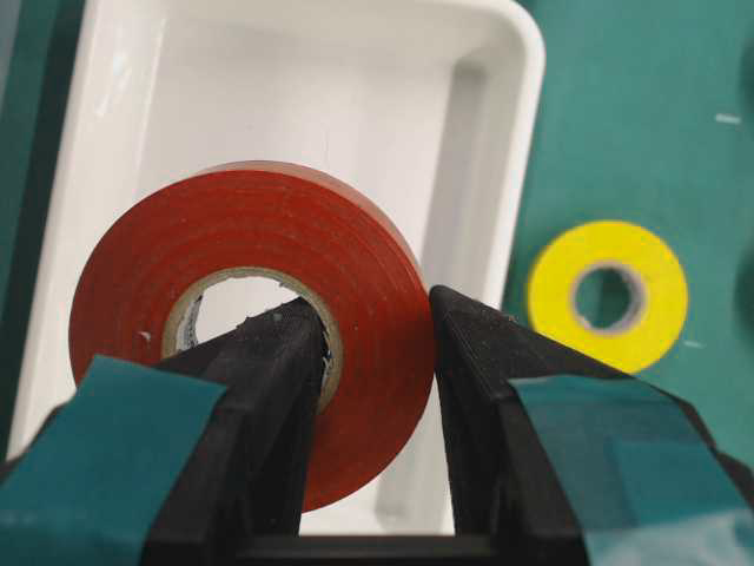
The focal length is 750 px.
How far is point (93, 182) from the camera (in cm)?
38.1
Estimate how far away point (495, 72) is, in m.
0.389
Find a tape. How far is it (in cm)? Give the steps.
Location: (621, 247)
Opposite edges: (538, 256), (683, 322)
Size in the image = √((683 - 538)² + (322 - 256)²) = 159 px
Real size ≈ 7.7 cm
Distance from the camera = focal length · real size / size in the image = 750 · 7.7 / 159 = 36.3 cm
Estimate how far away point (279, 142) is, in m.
0.397
